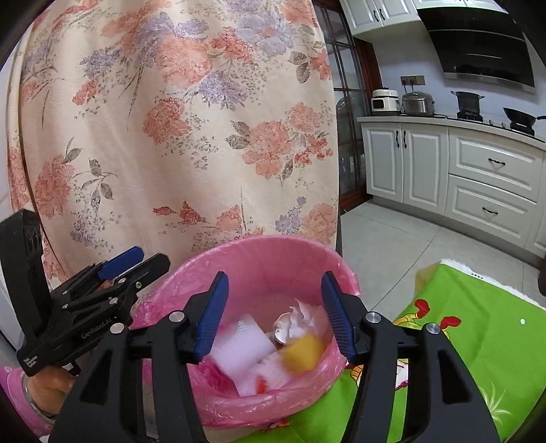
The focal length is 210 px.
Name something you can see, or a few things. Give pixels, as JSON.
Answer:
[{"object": "white foam block", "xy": [241, 348]}, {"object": "green cloth", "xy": [478, 334]}, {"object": "yellow sponge", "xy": [304, 348]}]

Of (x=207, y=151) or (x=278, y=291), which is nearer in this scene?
(x=207, y=151)

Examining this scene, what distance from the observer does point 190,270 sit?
10.82 inches

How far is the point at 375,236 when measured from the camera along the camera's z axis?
4.517 feet

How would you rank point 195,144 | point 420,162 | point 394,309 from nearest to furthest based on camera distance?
point 195,144, point 394,309, point 420,162

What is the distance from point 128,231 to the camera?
0.297m

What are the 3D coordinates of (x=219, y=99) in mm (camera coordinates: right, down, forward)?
(-93, -214, 303)

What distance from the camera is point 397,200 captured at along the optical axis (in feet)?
4.969

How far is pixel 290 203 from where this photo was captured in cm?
44.0

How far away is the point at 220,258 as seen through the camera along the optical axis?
300 mm

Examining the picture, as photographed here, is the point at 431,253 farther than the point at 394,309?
Yes

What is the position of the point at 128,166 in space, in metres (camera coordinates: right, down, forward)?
(-0.234, -0.094, 0.270)

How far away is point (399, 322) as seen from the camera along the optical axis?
0.650 ft

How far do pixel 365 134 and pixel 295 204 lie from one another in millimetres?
1458

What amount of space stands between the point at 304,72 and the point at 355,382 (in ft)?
1.715

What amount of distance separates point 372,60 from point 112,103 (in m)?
2.282

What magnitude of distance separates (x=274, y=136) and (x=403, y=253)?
1.182 m

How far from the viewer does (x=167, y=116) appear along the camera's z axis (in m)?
0.249
